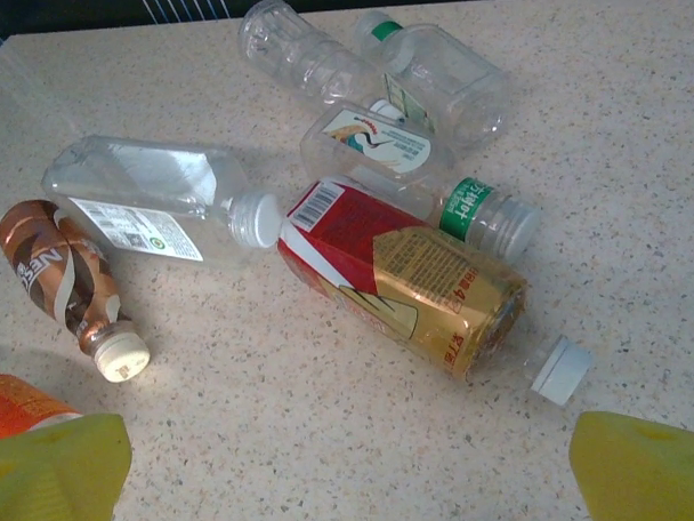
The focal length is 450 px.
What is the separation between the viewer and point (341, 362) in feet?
0.931

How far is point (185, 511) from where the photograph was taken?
257mm

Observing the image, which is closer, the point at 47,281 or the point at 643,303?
the point at 643,303

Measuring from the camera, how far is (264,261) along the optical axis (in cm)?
33.9

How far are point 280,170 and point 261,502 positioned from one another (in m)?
0.253

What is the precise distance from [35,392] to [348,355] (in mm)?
199

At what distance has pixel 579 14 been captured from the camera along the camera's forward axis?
1.323 ft

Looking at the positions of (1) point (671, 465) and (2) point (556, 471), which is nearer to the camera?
(1) point (671, 465)

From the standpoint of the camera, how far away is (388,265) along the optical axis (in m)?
0.239

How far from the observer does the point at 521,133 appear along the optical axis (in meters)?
0.348

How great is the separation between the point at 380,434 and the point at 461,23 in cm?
38.4

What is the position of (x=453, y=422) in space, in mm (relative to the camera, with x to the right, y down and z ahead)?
(60, 92, 251)

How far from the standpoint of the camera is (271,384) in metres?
0.287

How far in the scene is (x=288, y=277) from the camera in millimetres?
327

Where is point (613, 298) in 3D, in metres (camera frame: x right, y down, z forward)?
(0.160, 0.023, 0.267)

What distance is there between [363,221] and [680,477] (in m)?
0.203

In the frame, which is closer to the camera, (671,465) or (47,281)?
(671,465)

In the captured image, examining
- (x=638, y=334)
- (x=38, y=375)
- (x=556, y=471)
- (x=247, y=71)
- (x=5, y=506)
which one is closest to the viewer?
(x=5, y=506)

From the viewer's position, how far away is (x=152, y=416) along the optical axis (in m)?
0.293

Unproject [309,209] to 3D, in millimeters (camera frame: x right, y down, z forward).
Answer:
(-22, -30, 269)

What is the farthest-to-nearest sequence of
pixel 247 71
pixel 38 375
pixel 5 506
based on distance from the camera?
pixel 247 71, pixel 38 375, pixel 5 506

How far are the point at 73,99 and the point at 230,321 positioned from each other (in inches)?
15.37

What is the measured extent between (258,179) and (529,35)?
0.899ft
